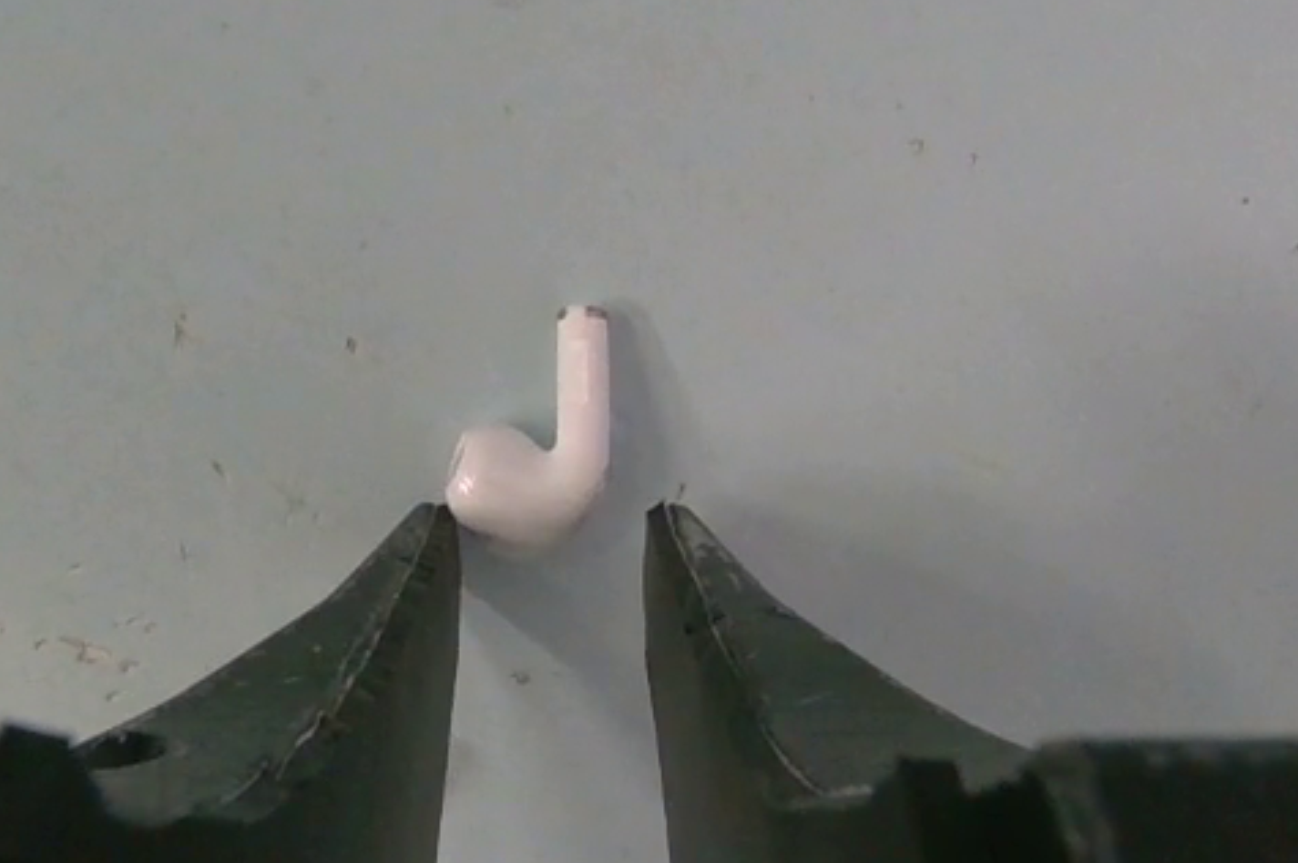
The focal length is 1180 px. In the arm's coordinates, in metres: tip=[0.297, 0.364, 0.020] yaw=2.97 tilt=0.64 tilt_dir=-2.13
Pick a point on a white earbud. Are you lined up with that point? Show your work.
White earbud: at (523, 490)
Going straight down, the gripper lands at: (546, 523)
Gap right in the picture ≈ -0.003 m
Gap up in the picture ≈ 0.005 m
Picture right, in the arm's axes = (cos(yaw), sin(yaw)) = (cos(2.97), sin(2.97)) = (-0.985, 0.171)
Picture up, in the arm's axes = (-sin(yaw), cos(yaw)) = (-0.171, -0.985)
Move = gap right * picture right + gap up * picture up = -0.003 * (-0.985, 0.171) + 0.005 * (-0.171, -0.985) = (0.002, -0.005) m
Goal = tip + move = (0.297, 0.364) + (0.002, -0.005) = (0.299, 0.359) m
Distance to move = sqrt(0.002^2 + (-0.005)^2) = 0.005 m
Lined up (within 0.02 m)? 0.005 < 0.02, so yes
